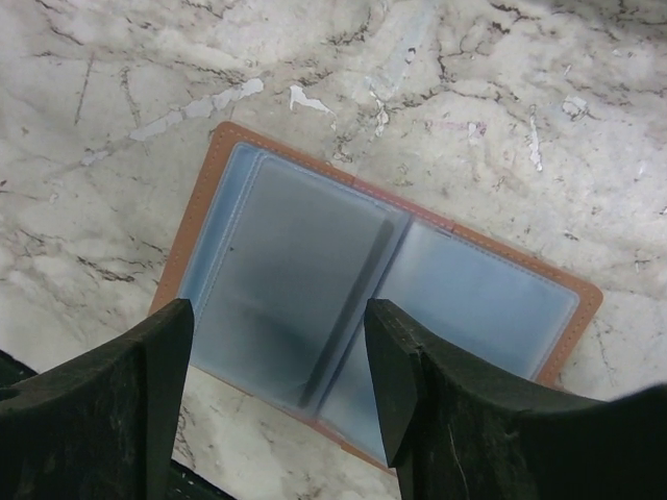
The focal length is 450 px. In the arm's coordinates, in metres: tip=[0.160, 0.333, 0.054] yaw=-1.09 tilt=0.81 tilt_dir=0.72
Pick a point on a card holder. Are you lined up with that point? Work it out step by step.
Card holder: at (314, 260)
Going straight down, the gripper lands at: (305, 288)
Error right in the image ≈ 0.005 m
Error up in the image ≈ 0.012 m
Image right, in the arm's axes = (cos(yaw), sin(yaw)) = (cos(-1.09), sin(-1.09)) = (0.462, -0.887)
Image up, in the arm's axes = (-sin(yaw), cos(yaw)) = (0.887, 0.462)
Move = error right × image right + error up × image up = 0.005 × (0.462, -0.887) + 0.012 × (0.887, 0.462) = (0.013, 0.001) m
New position = tip + move = (0.160, 0.333) + (0.013, 0.001) = (0.173, 0.334) m
Length of the move = √(0.013² + 0.001²) = 0.013 m
Lined up (within 0.02 m)? 0.013 < 0.02, so yes
